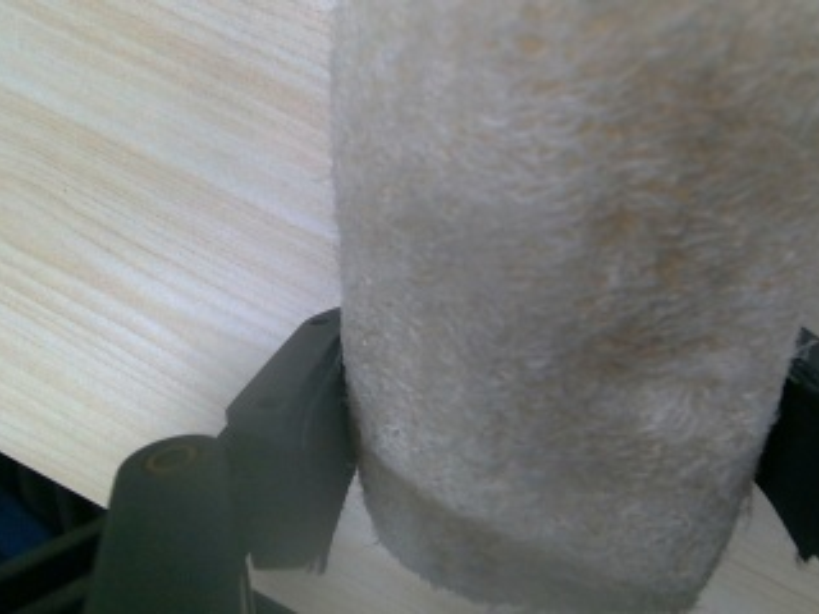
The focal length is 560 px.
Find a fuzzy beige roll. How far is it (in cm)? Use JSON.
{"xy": [592, 295], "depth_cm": 5.4}
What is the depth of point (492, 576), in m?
0.074
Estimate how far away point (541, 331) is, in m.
0.057
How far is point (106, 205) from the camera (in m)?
0.134
